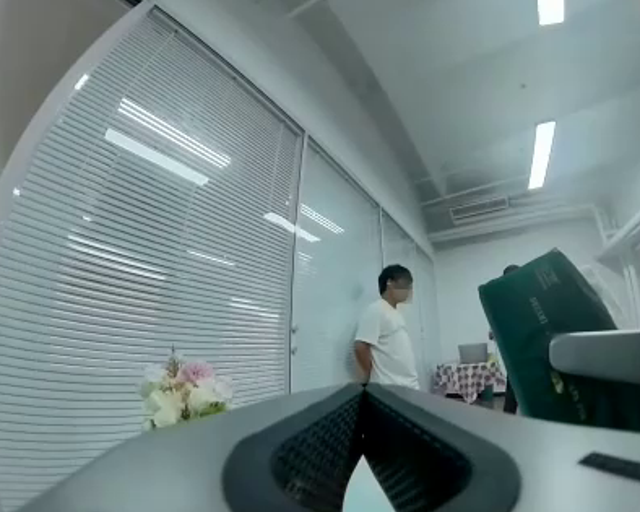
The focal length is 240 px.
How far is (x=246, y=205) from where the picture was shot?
1.072 m

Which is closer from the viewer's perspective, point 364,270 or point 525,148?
point 364,270

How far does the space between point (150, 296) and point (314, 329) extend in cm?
79.0

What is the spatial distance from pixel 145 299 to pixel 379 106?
9.063 feet

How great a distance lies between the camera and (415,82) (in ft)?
6.541

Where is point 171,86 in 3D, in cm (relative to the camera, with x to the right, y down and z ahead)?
(-60.7, -66.1, 81.3)

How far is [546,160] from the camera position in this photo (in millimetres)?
1885

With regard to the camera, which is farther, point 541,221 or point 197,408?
point 541,221

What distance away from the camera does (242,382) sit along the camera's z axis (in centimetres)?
88.1

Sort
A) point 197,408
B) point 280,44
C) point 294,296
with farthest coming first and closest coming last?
point 280,44, point 294,296, point 197,408

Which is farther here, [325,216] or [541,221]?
[541,221]

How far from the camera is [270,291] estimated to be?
1.091 m

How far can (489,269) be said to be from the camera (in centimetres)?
352.9

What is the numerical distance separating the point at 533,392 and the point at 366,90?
2.851m

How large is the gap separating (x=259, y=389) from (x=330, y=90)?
2.213m

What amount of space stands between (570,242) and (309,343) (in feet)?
14.591

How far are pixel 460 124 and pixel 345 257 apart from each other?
2.234 meters

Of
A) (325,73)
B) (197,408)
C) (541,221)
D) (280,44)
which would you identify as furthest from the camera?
(541,221)

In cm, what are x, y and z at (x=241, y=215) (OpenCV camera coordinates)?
(-33.8, -17.4, 104.3)

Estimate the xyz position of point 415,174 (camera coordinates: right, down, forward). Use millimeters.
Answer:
(1385, -1233, 3369)

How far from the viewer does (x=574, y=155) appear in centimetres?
219.9

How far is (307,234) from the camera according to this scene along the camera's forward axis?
136.4 cm

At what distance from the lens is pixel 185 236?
832 mm
